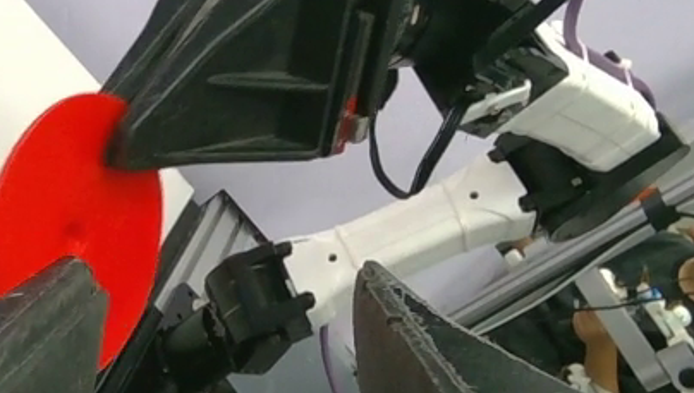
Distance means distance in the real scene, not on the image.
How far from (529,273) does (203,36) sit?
74.8cm

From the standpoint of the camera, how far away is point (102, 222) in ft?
0.61

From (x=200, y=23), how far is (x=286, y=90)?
0.133 ft

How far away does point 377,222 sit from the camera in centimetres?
59.2

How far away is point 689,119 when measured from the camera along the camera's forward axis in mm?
913

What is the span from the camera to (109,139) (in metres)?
0.19

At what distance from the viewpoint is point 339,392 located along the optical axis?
89.1cm

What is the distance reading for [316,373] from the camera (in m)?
0.87

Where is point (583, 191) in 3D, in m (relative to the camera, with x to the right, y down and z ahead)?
(0.170, -0.004, 0.573)

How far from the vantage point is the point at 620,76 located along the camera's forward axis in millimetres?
530

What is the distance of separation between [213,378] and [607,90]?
1.229 ft

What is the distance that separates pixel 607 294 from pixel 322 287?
1.587ft

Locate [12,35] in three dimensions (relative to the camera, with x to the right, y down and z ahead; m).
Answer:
(-0.343, -0.166, 0.722)

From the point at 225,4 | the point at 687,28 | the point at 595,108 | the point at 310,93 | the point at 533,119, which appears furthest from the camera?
the point at 687,28

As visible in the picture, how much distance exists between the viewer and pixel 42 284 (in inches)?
4.63

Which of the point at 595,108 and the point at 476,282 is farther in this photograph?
the point at 476,282

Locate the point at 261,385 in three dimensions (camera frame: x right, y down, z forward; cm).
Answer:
(-8.9, 19.2, 75.6)

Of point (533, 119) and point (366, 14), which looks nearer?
point (366, 14)

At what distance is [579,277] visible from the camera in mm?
891

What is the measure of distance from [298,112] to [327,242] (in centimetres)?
35.0

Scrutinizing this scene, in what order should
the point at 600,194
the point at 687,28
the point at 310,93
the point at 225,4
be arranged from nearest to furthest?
1. the point at 225,4
2. the point at 310,93
3. the point at 600,194
4. the point at 687,28

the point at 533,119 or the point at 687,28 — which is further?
the point at 687,28

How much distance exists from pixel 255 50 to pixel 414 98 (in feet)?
2.05
